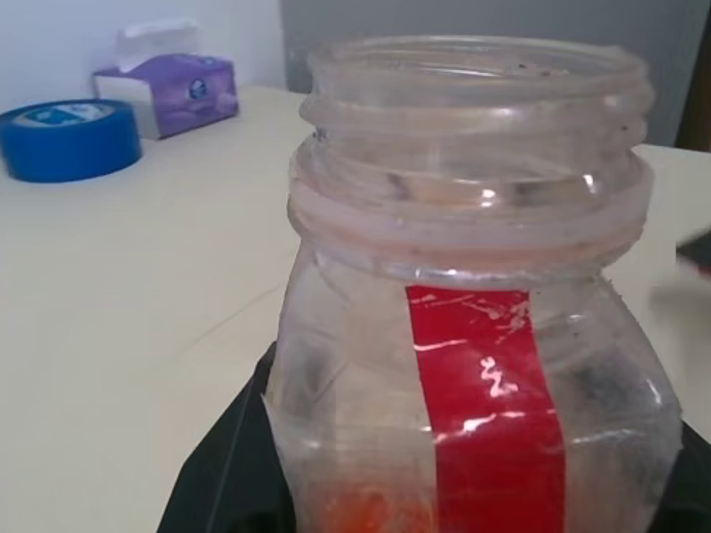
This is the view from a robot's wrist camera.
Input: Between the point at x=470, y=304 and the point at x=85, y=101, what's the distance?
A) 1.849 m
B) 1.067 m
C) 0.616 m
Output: C
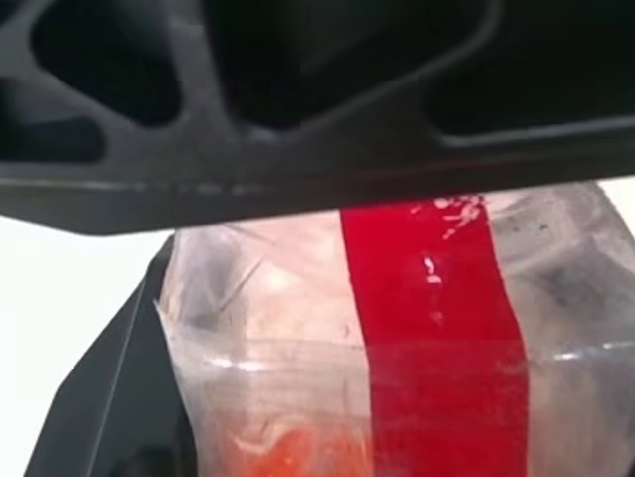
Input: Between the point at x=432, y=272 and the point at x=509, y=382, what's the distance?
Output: 0.011 m
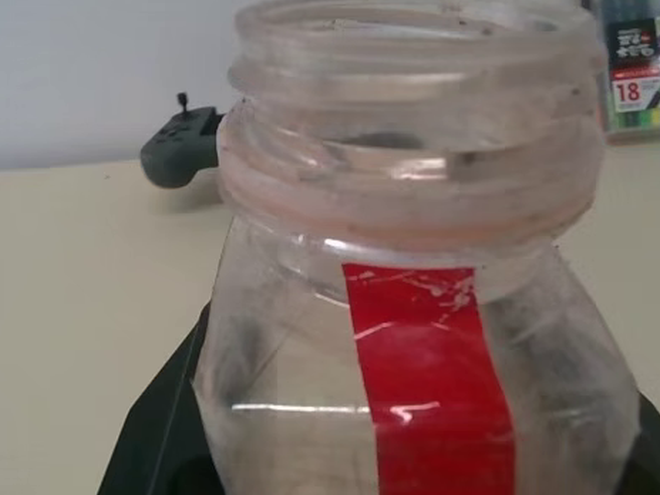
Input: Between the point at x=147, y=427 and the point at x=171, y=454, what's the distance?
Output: 0.006 m
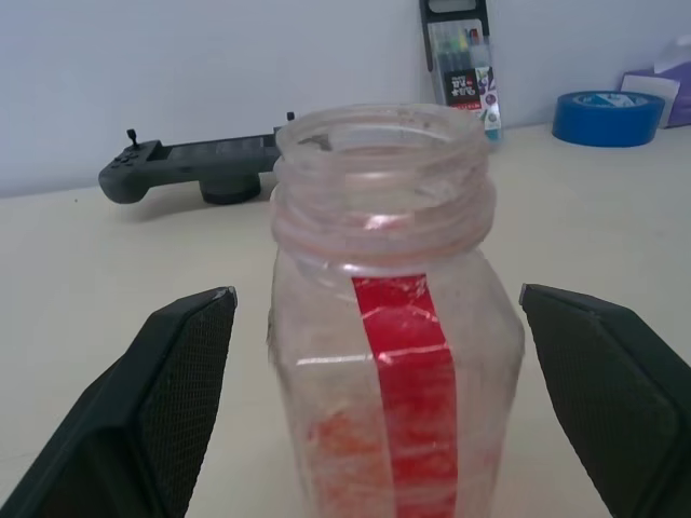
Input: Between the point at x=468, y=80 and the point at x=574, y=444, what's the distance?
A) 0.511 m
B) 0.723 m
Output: A
